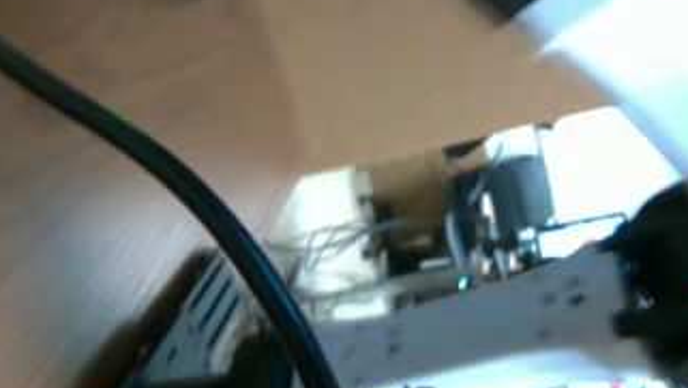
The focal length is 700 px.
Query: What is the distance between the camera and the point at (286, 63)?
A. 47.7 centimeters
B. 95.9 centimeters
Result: B
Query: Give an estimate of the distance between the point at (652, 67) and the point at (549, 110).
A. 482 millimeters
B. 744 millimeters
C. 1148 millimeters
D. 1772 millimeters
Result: B
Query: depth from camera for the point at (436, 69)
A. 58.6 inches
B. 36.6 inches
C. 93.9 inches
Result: B
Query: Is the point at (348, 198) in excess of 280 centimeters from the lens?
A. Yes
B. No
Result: A
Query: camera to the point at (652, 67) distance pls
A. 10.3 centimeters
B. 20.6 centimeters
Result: B
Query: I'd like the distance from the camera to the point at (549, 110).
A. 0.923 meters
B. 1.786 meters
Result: A
